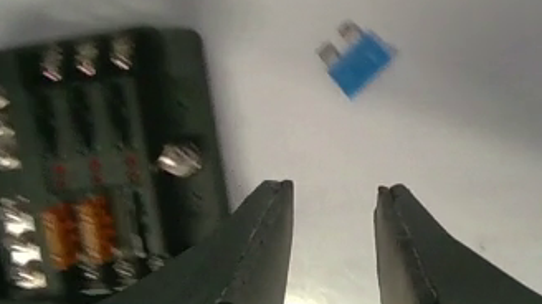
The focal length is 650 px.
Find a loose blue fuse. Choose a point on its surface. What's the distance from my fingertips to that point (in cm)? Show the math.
Where the fingertips would meet: at (320, 197), depth: about 14.9 cm
Loose blue fuse: at (356, 61), depth: about 21.1 cm
Forward = object depth - fingertip depth = 21.1 - 14.9 = 6.2 cm
Right of the fingertips: about 0.9 cm
Down from the fingertips: about -3.6 cm
Distance = sqrt(forward^2 + right^2 + down^2) = sqrt(6.2^2 + 0.9^2 + (-3.6)^2) = 7.2 cm
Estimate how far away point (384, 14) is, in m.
0.209
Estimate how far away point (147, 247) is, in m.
0.204
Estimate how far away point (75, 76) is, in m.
0.201
